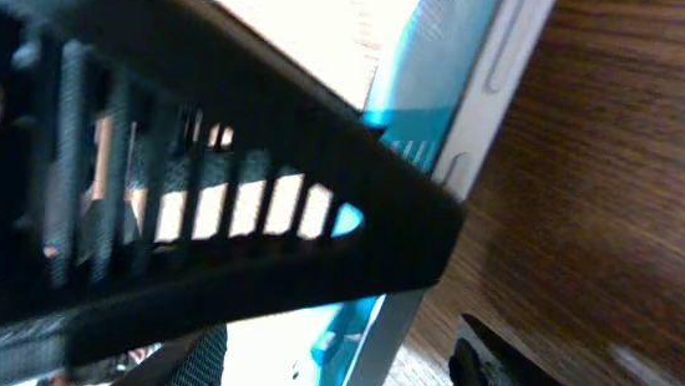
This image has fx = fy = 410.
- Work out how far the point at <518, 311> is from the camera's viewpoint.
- 10.3 cm.
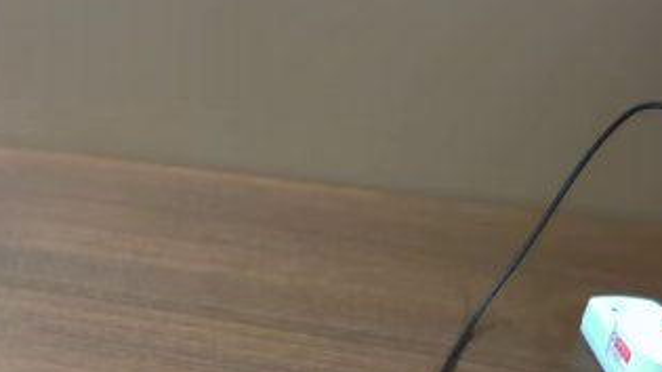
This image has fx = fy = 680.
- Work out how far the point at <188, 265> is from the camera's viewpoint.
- 48.0 cm.
